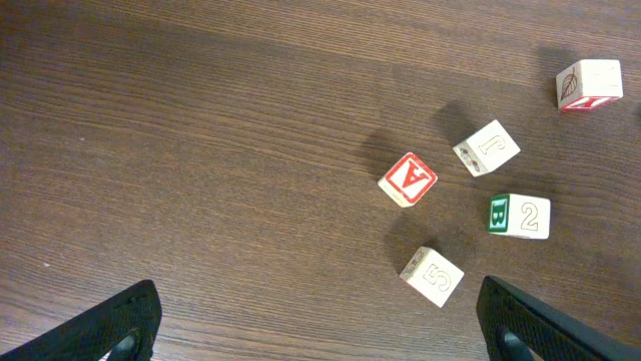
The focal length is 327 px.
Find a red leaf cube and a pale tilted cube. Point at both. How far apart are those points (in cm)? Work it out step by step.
Red leaf cube: at (590, 84), depth ≈ 25.3 cm
Pale tilted cube: at (485, 147), depth ≈ 24.6 cm
Gap in the image plane ≈ 10.1 cm
Depth gap = 25.3 − 24.6 = 0.7 cm
Total distance = √(gap in the image plane² + depth gap²) = √(10.1² + 0.7²) = 10.1 cm
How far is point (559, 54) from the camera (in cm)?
29.1
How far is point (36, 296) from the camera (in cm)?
26.1
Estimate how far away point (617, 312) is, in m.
0.258
